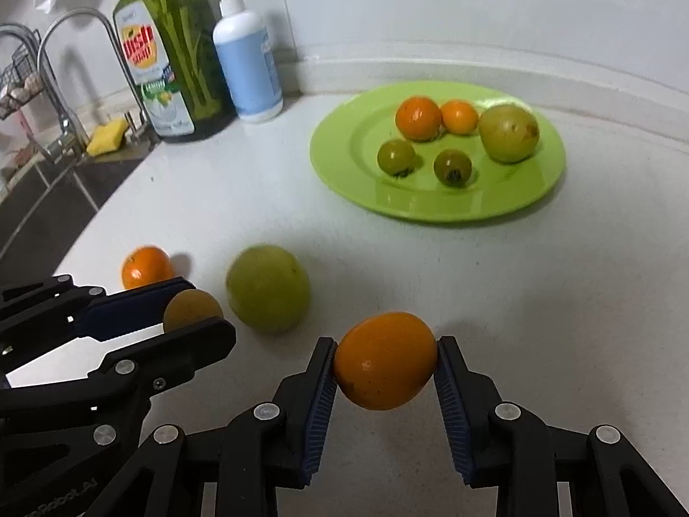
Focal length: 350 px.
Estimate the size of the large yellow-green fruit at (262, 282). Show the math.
Actual span ≈ 5.1 cm
Edge pixels: (241, 252), (294, 327)
Apparent span = sqrt((294 - 241)^2 + (327 - 252)^2) = 92 px
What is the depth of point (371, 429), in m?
0.155
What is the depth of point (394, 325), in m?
0.107
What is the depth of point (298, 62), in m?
0.384
